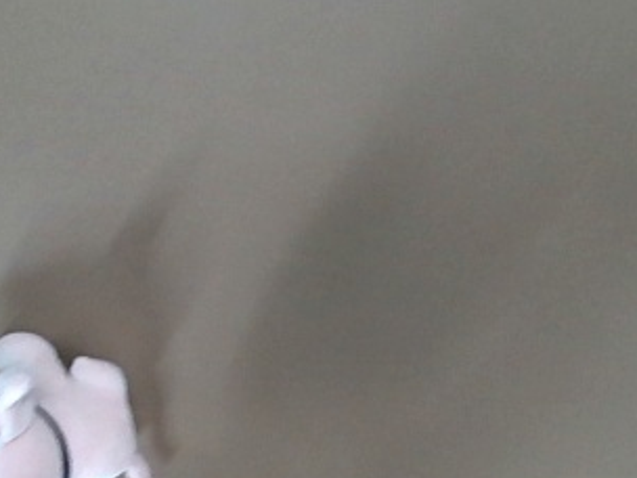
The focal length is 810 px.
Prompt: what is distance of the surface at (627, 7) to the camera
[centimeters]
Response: 55.0 cm

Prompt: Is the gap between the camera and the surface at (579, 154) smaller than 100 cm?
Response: yes

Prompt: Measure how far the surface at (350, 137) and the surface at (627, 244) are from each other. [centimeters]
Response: 22.1 cm

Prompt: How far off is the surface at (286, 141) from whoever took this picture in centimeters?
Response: 55.0 cm

